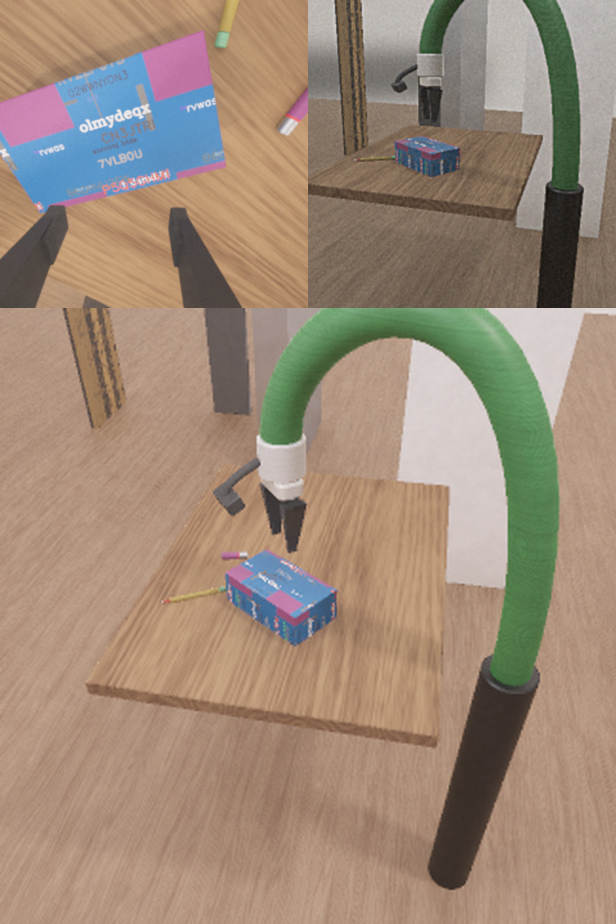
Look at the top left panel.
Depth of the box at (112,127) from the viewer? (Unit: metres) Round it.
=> 0.15
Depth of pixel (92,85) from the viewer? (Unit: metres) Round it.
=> 0.14
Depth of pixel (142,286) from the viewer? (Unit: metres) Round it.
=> 0.34
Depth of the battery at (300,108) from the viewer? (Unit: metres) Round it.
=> 0.21
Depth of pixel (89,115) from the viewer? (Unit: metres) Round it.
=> 0.15
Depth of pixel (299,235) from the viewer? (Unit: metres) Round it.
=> 0.30
